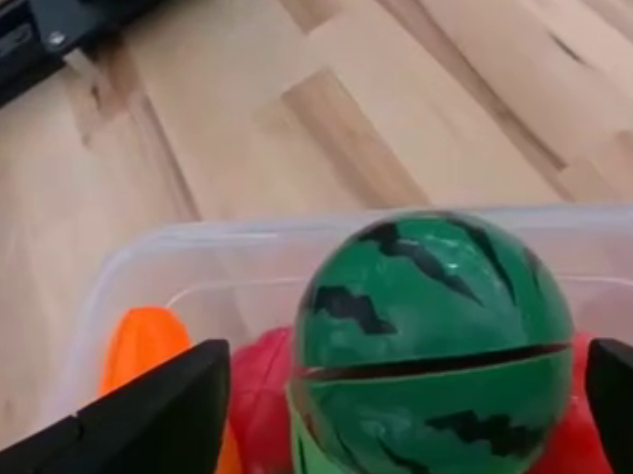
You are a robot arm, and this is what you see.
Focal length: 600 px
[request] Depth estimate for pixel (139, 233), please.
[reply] 31 cm from the camera.
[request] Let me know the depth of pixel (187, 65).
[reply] Roughly 36 cm.
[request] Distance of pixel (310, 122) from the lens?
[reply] Looks like 30 cm.
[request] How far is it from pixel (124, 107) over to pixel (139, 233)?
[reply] Estimated: 9 cm.
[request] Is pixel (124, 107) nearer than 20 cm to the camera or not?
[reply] no
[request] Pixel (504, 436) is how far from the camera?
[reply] Roughly 10 cm from the viewpoint.
